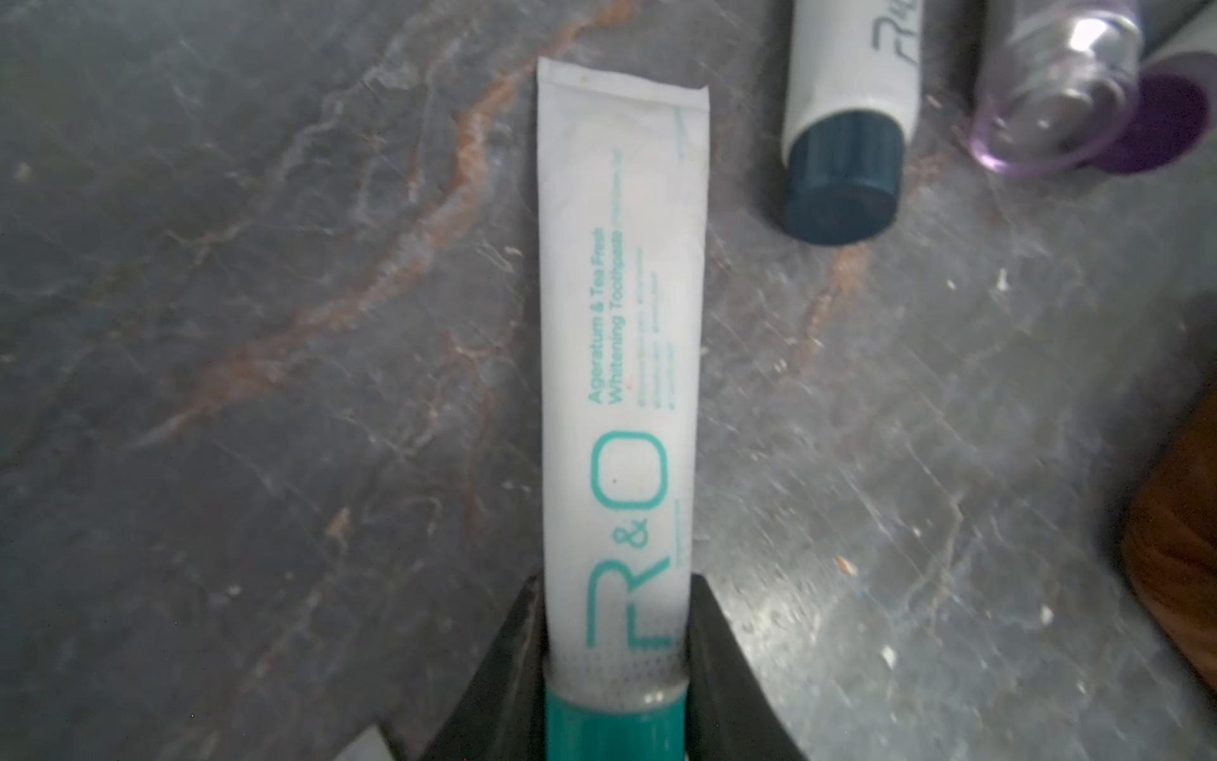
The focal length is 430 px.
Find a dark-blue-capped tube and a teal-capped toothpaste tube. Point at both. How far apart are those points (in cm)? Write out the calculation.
Dark-blue-capped tube: pixel (845, 145), depth ≈ 10.1 cm
Teal-capped toothpaste tube: pixel (619, 297), depth ≈ 8.9 cm
Offset in the image plane ≈ 6.5 cm
Depth offset = 10.1 - 8.9 = 1.2 cm
Total distance = sqrt(offset in the image plane^2 + depth offset^2) = sqrt(6.5^2 + 1.2^2) = 6.6 cm
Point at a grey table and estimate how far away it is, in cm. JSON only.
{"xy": [263, 396], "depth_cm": 9.9}
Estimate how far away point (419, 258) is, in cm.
10.8
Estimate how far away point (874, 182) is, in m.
0.101
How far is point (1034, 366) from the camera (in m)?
0.133
